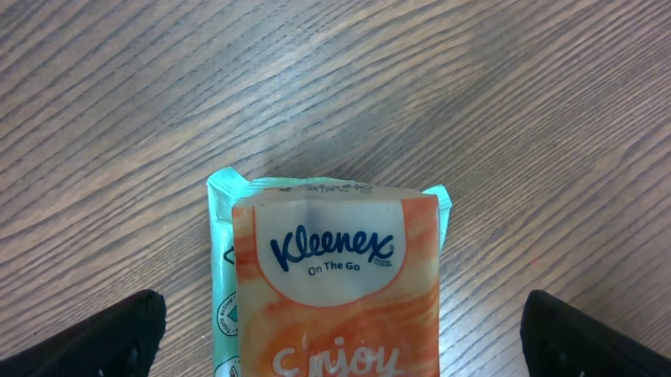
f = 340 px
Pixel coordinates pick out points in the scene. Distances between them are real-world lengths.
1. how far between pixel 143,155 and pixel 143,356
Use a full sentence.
The distance from pixel 143,155 to pixel 143,356 is 144 millimetres.
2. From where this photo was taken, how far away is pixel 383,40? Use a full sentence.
The estimated depth of pixel 383,40 from the camera is 203 millimetres.
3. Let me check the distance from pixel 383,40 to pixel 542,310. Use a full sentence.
The distance from pixel 383,40 to pixel 542,310 is 172 millimetres.
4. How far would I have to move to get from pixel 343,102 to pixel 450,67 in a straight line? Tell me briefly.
Straight-line distance, pixel 343,102 to pixel 450,67: 70 millimetres.
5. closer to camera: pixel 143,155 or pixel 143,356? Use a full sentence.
Between pixel 143,155 and pixel 143,356, the one closer to the camera is pixel 143,356.
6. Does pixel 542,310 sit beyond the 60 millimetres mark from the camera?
Yes.
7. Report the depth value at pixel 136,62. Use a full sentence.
The distance from the camera to pixel 136,62 is 191 millimetres.
